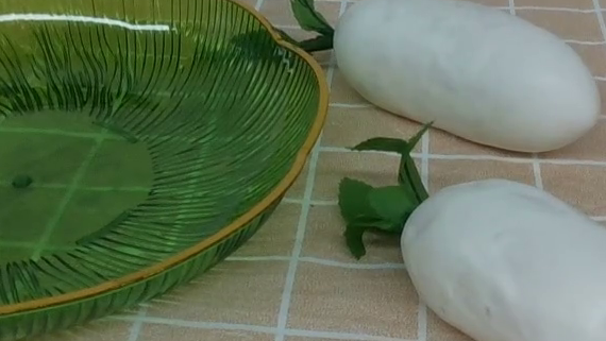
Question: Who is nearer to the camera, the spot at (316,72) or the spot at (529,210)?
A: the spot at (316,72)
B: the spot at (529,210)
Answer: B

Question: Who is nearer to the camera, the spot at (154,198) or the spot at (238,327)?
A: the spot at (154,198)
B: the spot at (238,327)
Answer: B

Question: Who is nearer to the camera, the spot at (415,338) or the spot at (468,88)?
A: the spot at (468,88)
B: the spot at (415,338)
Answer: B

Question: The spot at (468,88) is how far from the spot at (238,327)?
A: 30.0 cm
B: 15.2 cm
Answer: B

